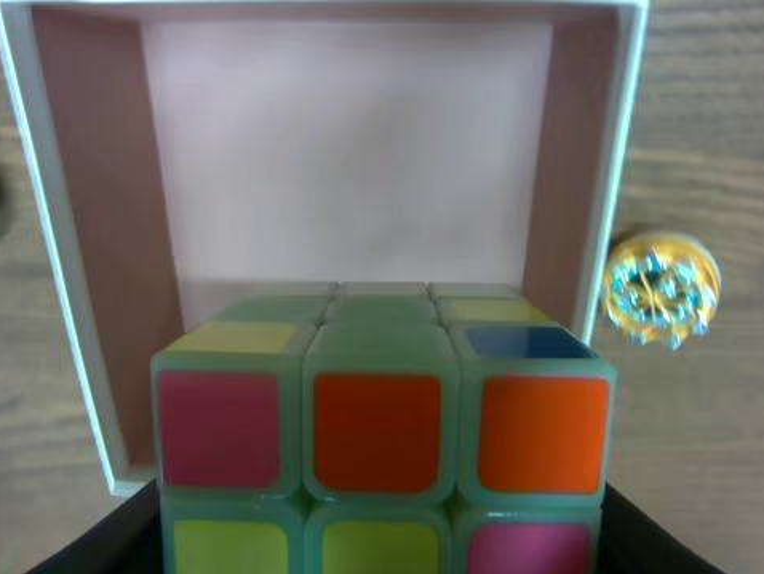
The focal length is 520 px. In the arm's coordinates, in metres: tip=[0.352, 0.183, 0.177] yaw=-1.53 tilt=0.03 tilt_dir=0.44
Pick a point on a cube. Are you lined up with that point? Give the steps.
Cube: pixel (381, 368)
Where the gripper would land: (380, 213)
Offset right in the picture ≈ 0.002 m
Offset up in the picture ≈ 0.037 m, after correcting for the viewing angle (in raw pixels, the point is below the landing spot)
Picture right, in the arm's axes = (cos(yaw), sin(yaw)) = (cos(-1.53), sin(-1.53)) = (0.041, -0.999)
Picture up, in the arm's axes = (-sin(yaw), cos(yaw)) = (0.999, 0.041)
Move = offset right · picture right + offset up · picture up = 0.002 · (0.041, -0.999) + 0.037 · (0.999, 0.041) = (0.037, 0.000) m
Target = tip + move = (0.352, 0.183) + (0.037, 0.000) = (0.389, 0.183) m
Distance to move = √(0.037² + 0.000²) = 0.037 m
Lined up (within 0.02 m)? 0.037 ≥ 0.02, so no
